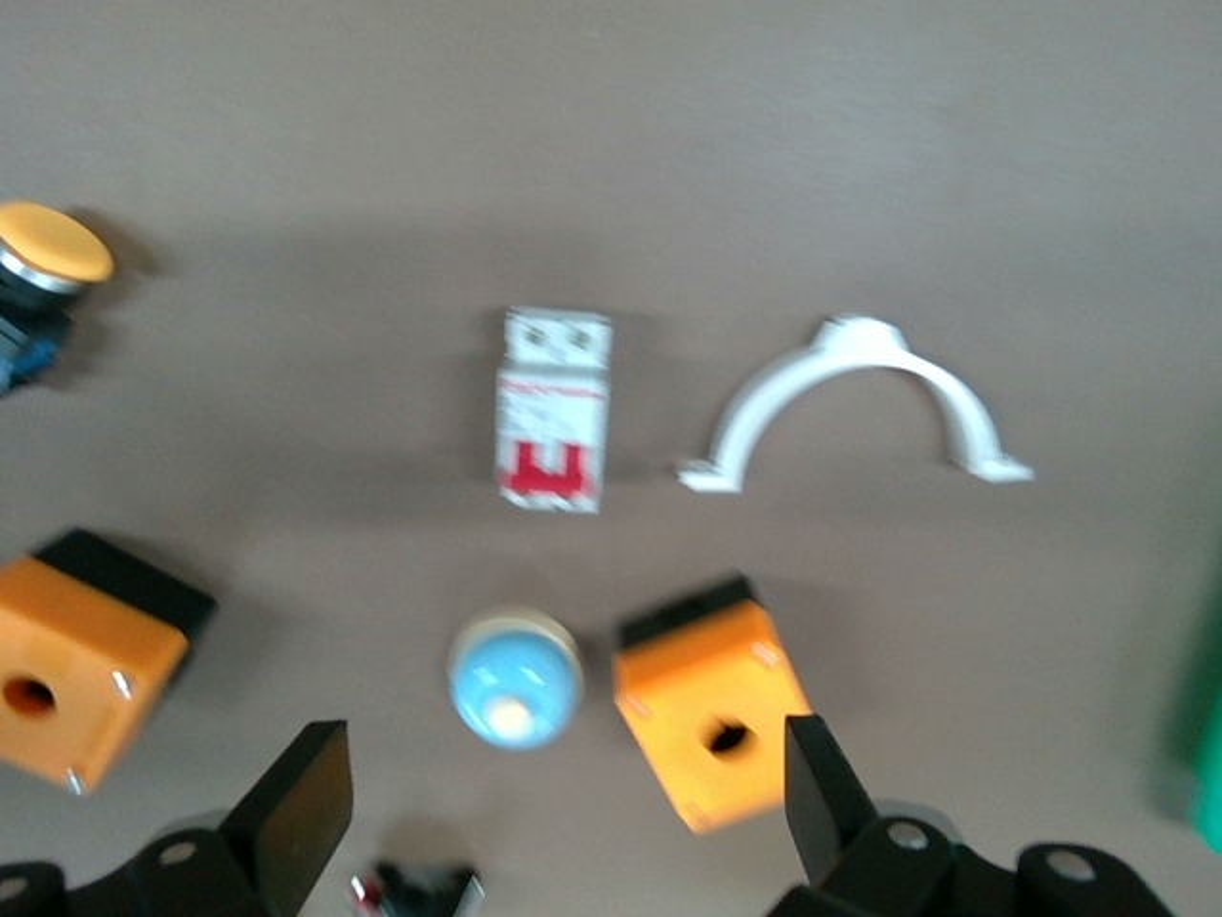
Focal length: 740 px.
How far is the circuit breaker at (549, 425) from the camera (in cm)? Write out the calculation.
Real size ≈ 7.6 cm
Edge pixels: (543, 509), (559, 310)
Size in pixels = sqrt((559 - 543)^2 + (509 - 310)^2) = 200 px
Depth = focal length * real size / size in pixels = 740 * 7.6 / 200 = 28.1 cm
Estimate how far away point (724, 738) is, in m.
0.325
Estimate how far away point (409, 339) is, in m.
0.323
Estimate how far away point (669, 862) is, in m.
0.425
